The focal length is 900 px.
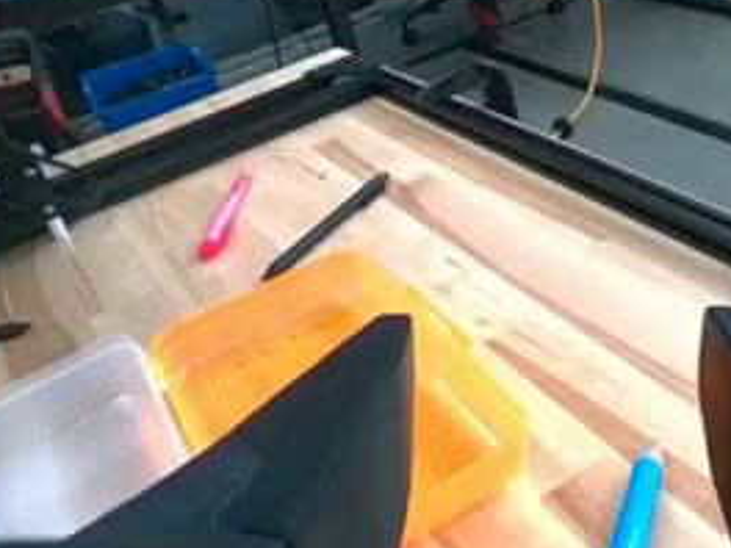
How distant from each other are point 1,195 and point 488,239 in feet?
1.346

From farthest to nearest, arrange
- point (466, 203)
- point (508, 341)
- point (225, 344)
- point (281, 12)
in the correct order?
point (281, 12)
point (466, 203)
point (225, 344)
point (508, 341)

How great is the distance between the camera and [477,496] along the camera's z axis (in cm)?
40.1

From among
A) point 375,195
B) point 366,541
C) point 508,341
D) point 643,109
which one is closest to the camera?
point 366,541

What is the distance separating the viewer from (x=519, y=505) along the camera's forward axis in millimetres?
395

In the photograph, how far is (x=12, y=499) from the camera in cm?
49.3

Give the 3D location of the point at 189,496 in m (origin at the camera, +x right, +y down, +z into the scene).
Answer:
(-0.012, 0.015, 0.066)

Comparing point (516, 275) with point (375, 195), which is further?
point (375, 195)

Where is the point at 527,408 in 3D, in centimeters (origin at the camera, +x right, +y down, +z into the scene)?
(8.1, 6.6, 44.5)

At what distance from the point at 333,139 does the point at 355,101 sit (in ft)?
0.266

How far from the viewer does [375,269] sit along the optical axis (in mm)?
531

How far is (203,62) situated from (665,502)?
330.5 cm

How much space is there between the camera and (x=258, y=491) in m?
0.066

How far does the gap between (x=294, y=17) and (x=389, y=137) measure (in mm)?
3106

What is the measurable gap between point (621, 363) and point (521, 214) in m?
0.176

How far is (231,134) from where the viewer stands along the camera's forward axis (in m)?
0.840

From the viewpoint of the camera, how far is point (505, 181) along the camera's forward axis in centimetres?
65.0

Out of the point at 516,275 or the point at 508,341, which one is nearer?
the point at 508,341

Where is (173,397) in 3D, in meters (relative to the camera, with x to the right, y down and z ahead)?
(-0.101, 0.065, 0.502)

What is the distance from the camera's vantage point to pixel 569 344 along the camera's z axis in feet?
1.565

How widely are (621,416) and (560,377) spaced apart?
0.043 m

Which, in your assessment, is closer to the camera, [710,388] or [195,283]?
[710,388]

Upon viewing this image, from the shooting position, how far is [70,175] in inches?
32.55
